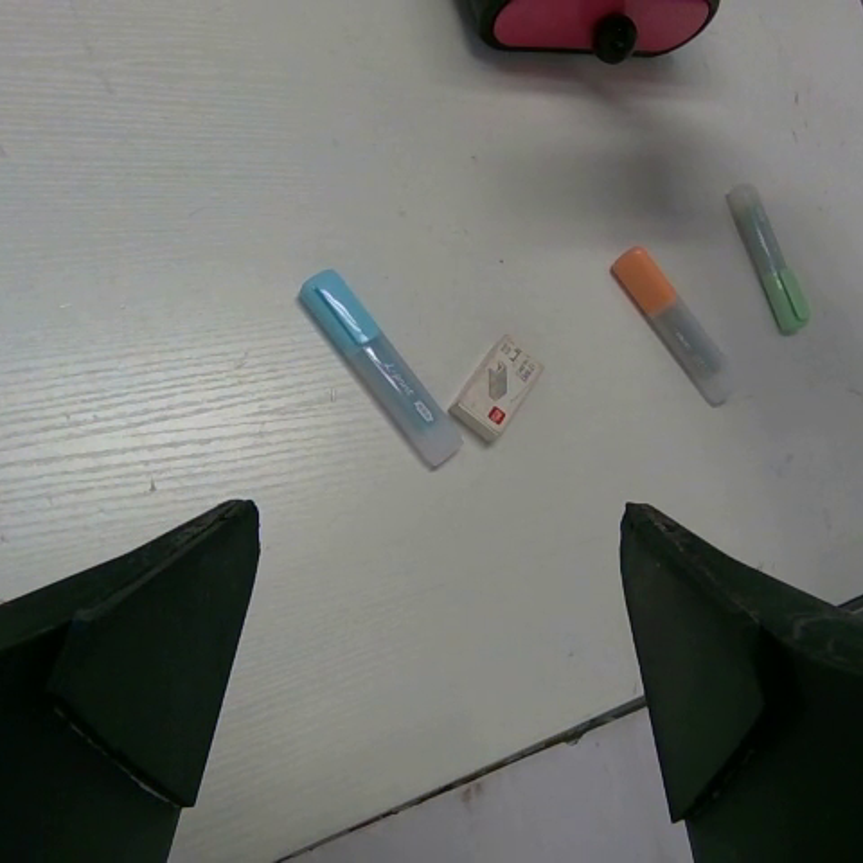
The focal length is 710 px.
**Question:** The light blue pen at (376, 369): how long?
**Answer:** 119 millimetres

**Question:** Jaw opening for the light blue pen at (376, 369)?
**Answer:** 25 millimetres

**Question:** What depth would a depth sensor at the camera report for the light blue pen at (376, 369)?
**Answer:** 368 millimetres

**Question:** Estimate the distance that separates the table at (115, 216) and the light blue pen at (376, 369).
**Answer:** 147 millimetres

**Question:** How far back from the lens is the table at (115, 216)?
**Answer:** 343 millimetres

